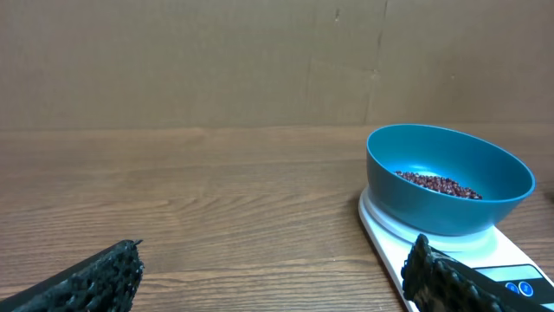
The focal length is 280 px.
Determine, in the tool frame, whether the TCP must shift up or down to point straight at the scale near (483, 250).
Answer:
down
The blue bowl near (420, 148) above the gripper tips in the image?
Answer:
yep
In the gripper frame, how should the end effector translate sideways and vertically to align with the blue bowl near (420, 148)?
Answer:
right by 19.8 centimeters and down by 8.9 centimeters
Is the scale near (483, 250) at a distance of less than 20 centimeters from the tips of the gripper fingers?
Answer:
nope
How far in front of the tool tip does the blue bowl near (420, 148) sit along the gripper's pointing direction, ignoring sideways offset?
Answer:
~28.6 centimeters
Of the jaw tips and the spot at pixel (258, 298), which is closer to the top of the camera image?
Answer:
the jaw tips
